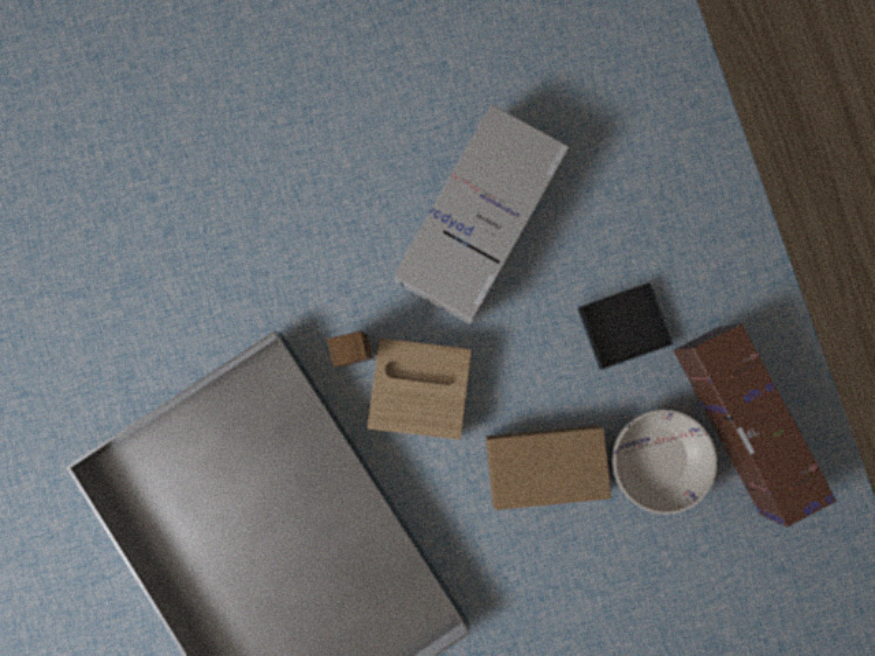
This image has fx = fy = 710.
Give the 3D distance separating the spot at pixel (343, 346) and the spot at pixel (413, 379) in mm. about 72 mm
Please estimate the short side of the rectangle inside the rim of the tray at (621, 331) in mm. about 53 mm
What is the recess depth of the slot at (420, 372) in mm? about 8 mm
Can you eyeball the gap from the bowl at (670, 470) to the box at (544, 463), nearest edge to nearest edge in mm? about 5 mm
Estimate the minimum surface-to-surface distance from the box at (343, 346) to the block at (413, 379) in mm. about 5 mm
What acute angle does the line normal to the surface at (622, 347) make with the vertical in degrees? about 0°
